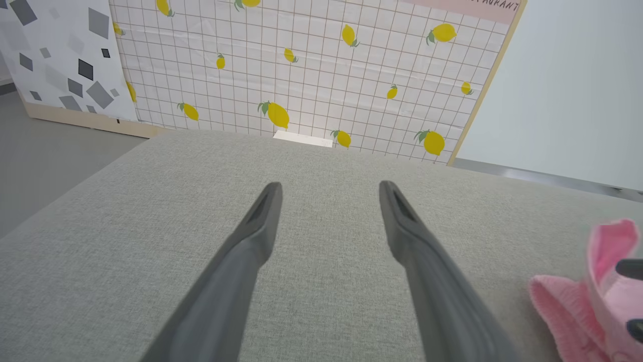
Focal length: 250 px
What distance separates the lemon-patterned grid wall located at column 311, row 65 from point column 51, row 183?
Answer:
~90.6cm
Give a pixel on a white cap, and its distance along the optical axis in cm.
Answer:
I can't spot any white cap.
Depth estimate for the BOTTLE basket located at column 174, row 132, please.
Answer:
I can't find the BOTTLE basket in this picture.
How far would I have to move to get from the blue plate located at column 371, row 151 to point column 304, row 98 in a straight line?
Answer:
I don't see a blue plate.
Identify the one closer to the camera: point column 415, row 117 or point column 93, row 205.
Answer:
Point column 93, row 205, I think.
the depth at point column 339, row 213?
Answer:
Approximately 26.7cm.
